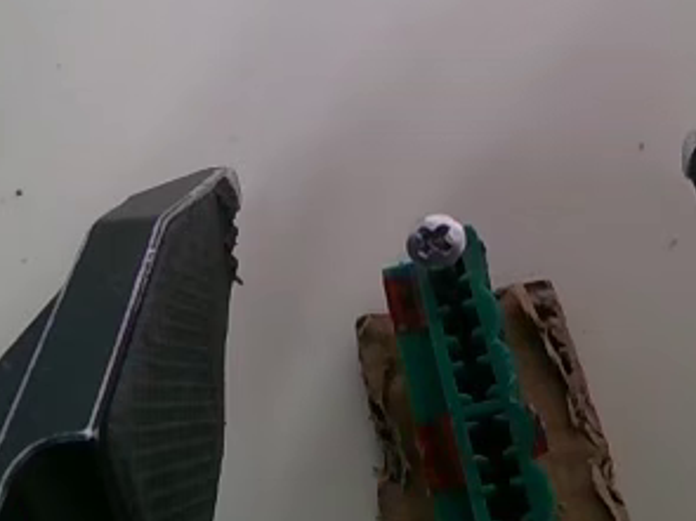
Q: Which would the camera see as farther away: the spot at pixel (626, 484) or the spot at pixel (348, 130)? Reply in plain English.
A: That would be the spot at pixel (348, 130).
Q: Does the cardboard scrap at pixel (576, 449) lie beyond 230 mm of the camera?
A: No
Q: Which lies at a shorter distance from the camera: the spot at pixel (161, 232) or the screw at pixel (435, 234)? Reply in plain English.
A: The spot at pixel (161, 232), it seems.
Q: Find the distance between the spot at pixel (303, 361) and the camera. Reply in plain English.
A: Roughly 117 mm from the viewpoint.
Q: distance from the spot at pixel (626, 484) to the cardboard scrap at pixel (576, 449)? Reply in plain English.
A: ~8 mm
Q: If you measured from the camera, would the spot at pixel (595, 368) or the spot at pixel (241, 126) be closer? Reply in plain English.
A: The spot at pixel (595, 368) is the nearer one.
